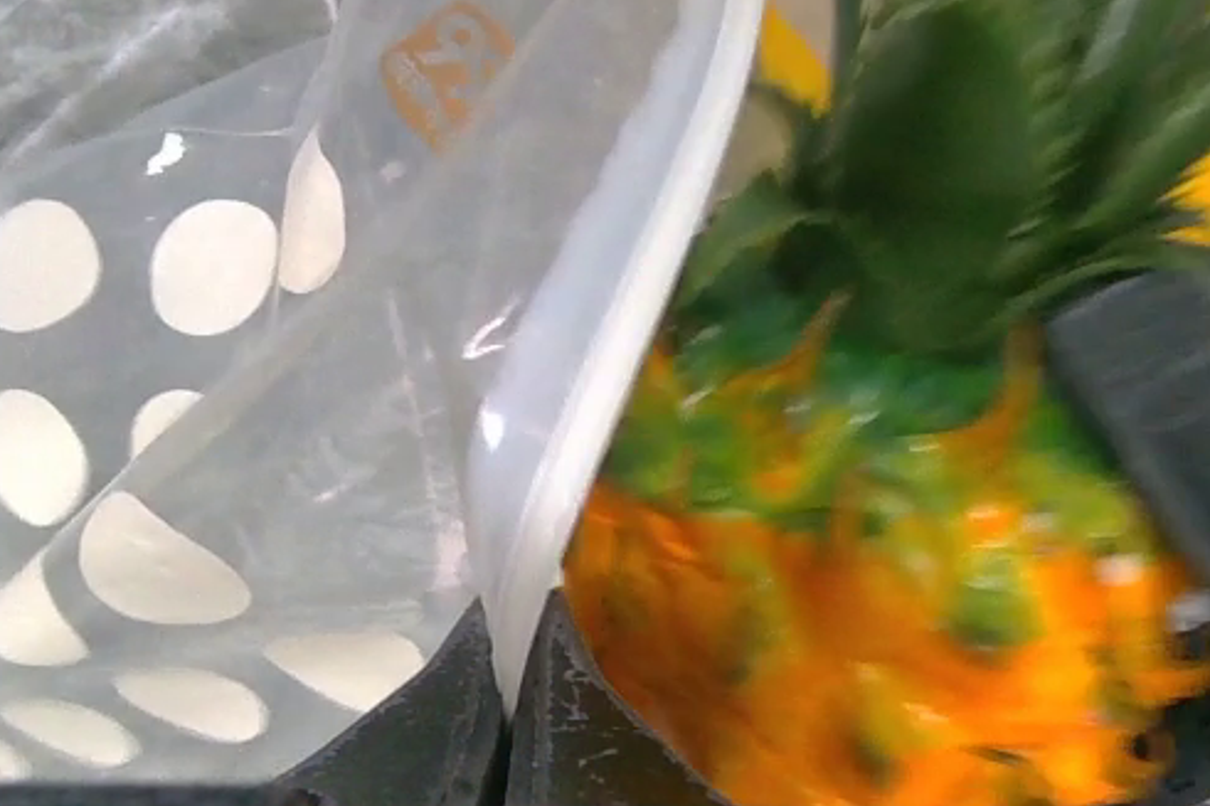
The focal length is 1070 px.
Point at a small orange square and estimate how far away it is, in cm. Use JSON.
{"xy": [439, 67], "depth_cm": 33.8}
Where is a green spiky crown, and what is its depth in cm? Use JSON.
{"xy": [1055, 60], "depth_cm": 10.7}
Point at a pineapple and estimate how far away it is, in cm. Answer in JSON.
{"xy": [876, 578], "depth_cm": 11.8}
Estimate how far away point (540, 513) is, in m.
0.129
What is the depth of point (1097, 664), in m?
0.121
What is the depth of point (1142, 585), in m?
0.121
